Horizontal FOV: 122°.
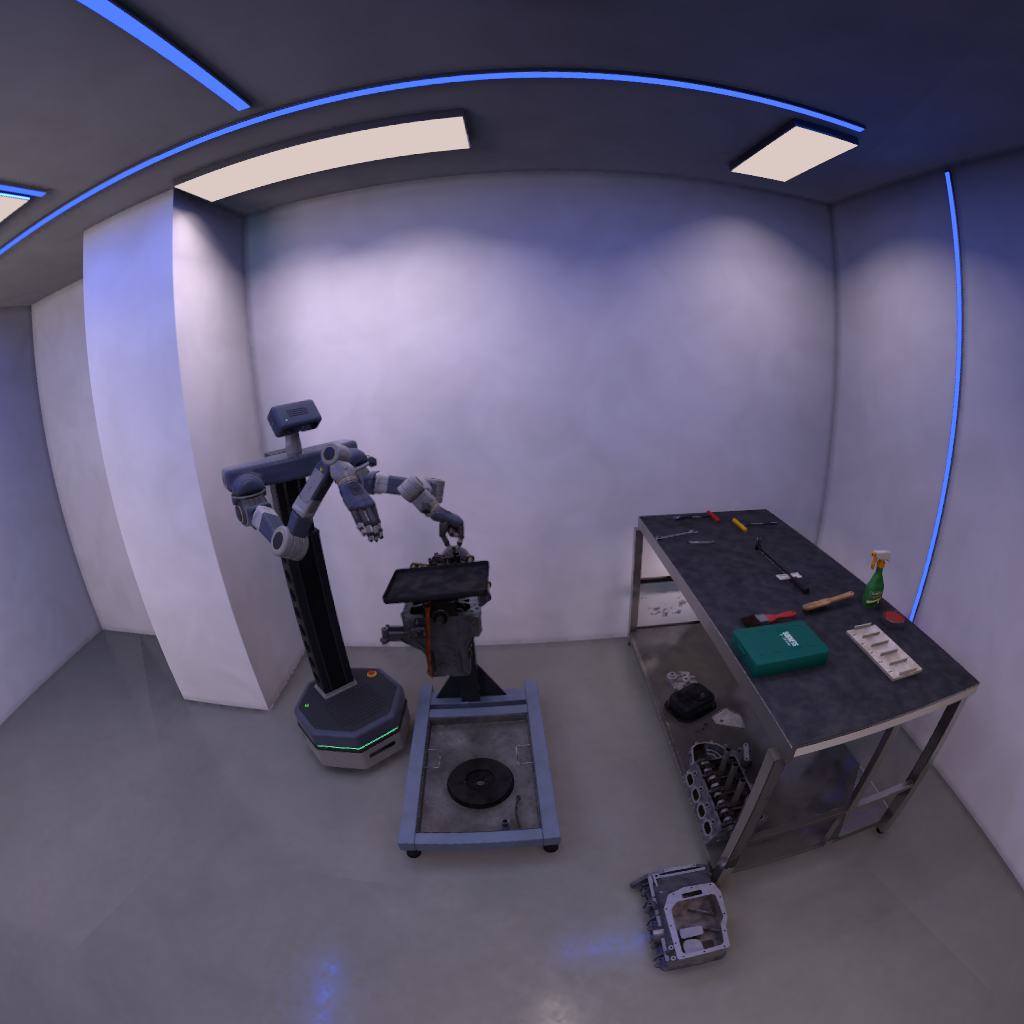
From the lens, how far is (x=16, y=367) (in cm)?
197.2

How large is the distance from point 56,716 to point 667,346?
422.8cm

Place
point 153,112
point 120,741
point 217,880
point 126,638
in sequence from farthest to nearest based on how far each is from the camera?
point 126,638
point 120,741
point 217,880
point 153,112

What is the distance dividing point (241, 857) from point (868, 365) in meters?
3.681

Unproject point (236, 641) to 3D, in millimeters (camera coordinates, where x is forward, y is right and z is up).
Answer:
(2075, -1371, -644)

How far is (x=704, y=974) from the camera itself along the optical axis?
912 mm

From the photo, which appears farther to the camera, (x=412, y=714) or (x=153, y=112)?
(x=412, y=714)

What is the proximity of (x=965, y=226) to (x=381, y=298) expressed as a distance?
271.5cm

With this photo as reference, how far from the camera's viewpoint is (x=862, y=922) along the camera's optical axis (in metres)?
0.895

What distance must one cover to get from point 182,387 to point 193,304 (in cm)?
39.5

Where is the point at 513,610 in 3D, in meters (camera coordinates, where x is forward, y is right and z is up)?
(2.741, 0.009, -0.567)

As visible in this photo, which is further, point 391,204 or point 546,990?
point 391,204

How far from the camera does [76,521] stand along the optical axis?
255.3cm

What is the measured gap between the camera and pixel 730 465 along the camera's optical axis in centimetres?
245.9

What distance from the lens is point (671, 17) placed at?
0.709 meters

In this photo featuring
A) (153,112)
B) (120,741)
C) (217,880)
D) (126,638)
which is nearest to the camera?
(153,112)

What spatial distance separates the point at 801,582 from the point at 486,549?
1.603 metres

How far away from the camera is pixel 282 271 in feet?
6.892

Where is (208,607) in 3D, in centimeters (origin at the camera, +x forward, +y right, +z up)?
(201.3, -148.7, -46.8)

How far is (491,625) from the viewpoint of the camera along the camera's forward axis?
277.5cm

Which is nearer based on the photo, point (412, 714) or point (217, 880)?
point (217, 880)

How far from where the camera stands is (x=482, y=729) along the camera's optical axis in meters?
2.021

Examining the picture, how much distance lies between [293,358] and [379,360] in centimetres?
47.9
